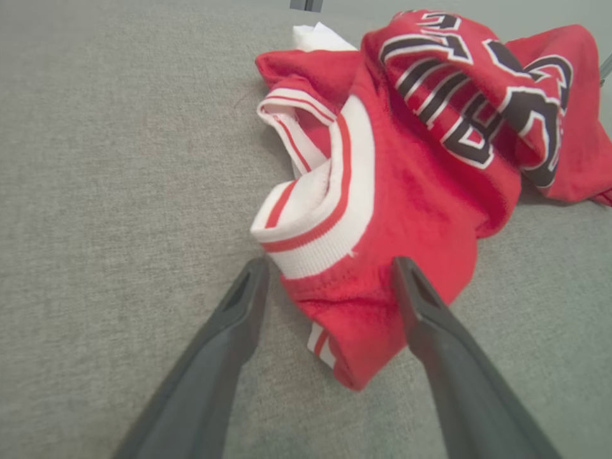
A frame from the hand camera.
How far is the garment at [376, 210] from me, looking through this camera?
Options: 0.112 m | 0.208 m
0.112 m

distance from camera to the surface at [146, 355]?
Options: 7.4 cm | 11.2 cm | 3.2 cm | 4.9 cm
11.2 cm

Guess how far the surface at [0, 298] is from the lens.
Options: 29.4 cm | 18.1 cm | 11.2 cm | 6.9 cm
11.2 cm

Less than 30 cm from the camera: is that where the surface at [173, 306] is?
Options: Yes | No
Yes

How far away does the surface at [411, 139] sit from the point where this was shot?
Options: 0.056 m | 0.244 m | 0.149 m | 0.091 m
0.149 m

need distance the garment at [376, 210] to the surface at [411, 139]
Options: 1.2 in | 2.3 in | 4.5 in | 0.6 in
2.3 in

